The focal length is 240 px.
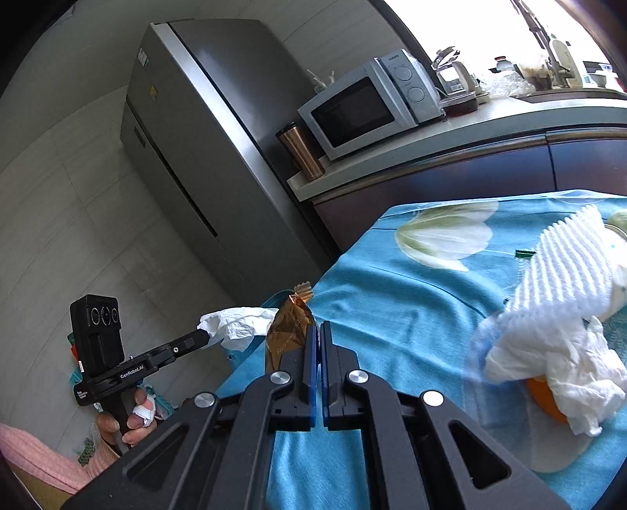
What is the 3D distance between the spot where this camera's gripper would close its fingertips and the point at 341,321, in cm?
14.4

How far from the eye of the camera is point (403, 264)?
28.3 cm

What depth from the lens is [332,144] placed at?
2.554ft

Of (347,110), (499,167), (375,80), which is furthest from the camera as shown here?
(347,110)

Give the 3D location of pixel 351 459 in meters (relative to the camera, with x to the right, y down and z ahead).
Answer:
(0.026, 0.136, 0.135)

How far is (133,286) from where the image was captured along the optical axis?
43.19 inches

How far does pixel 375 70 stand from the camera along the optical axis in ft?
1.567

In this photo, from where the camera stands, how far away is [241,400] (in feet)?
0.215

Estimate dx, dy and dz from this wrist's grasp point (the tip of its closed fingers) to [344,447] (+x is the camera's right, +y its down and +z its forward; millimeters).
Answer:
(21, 96, 17)

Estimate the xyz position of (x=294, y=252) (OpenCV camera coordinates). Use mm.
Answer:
(-71, -67, 832)

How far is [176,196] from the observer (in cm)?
101.9

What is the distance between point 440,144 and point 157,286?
1.488 metres

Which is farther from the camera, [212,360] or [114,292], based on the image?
[212,360]

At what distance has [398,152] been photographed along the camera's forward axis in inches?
19.57

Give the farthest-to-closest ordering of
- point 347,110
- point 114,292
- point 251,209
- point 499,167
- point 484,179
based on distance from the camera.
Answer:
point 114,292 → point 251,209 → point 347,110 → point 484,179 → point 499,167

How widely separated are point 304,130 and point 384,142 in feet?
1.058

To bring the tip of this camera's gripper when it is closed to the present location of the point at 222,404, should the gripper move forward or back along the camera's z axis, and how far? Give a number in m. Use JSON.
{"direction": "back", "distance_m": 0.060}

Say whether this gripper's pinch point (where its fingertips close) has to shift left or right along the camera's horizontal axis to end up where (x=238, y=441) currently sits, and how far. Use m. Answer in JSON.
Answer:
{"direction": "left", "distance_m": 0.021}

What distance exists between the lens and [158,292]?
1211 millimetres

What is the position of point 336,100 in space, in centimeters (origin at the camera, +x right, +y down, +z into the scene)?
(6.9, -55.6, 63.8)

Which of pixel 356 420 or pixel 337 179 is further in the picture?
pixel 337 179

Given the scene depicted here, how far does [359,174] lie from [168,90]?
759 millimetres

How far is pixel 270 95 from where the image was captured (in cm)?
72.9

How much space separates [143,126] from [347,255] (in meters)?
1.162

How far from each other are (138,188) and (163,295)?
0.694 metres

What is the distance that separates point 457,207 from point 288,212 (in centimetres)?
55.5

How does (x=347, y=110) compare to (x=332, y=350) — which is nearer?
(x=332, y=350)
